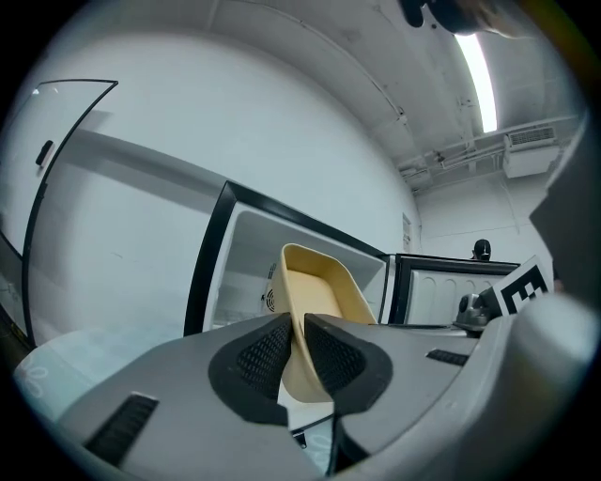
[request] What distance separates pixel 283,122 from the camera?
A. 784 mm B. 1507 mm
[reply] A. 784 mm
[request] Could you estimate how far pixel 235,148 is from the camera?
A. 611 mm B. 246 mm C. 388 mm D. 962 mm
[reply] A. 611 mm
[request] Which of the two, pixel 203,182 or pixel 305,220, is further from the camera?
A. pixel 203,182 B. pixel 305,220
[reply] A. pixel 203,182
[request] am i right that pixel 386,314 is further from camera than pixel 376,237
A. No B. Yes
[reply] A. No
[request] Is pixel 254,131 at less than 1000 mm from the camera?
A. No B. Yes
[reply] B. Yes
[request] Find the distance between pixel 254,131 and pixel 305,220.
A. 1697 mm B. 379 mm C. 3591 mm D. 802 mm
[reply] D. 802 mm
